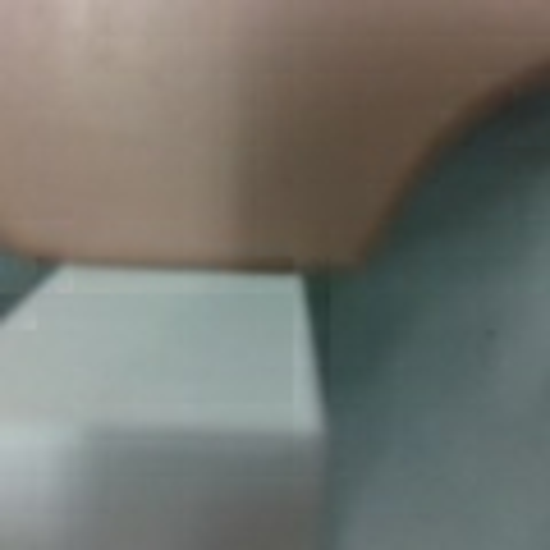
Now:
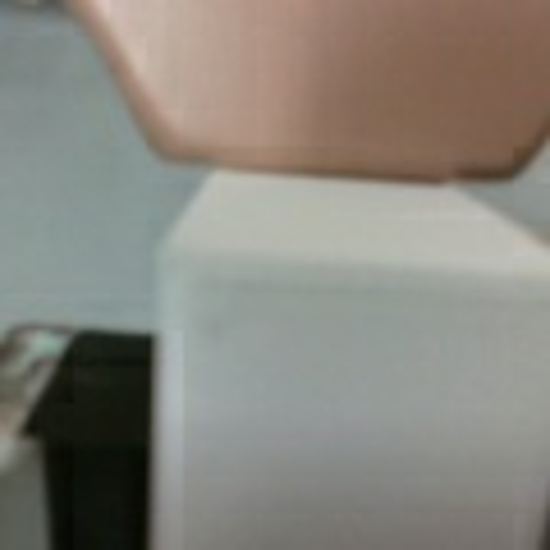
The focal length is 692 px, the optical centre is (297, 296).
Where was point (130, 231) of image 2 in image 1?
out of view
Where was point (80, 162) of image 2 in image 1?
out of view
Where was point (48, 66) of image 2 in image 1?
out of view
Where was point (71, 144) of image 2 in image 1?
out of view
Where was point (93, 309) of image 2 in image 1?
out of view
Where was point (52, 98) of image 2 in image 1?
out of view
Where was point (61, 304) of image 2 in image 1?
out of view
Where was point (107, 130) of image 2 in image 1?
out of view
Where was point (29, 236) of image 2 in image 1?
out of view
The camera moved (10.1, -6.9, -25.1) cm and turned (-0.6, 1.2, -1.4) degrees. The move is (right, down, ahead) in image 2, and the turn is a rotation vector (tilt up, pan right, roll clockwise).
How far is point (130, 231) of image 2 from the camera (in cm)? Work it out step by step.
Match in image 1: out of view, so can't triangulate
Estimated depth: about 29.3 cm
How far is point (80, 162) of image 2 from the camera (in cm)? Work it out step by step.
Match in image 1: out of view, so can't triangulate
Estimated depth: about 28.7 cm
